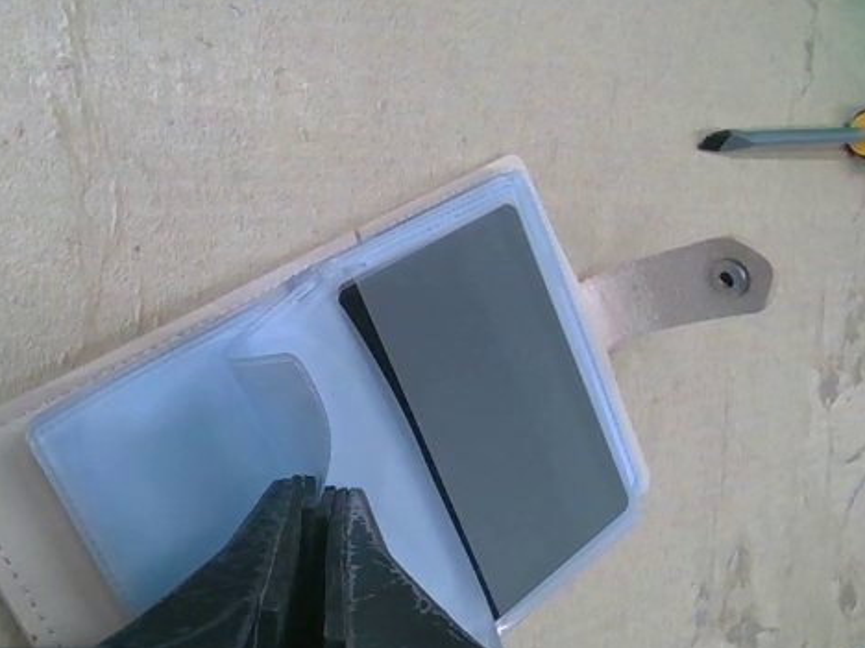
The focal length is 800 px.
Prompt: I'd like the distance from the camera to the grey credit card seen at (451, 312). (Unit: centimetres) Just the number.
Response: 18.5

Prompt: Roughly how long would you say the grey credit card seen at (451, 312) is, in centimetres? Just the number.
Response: 8.6

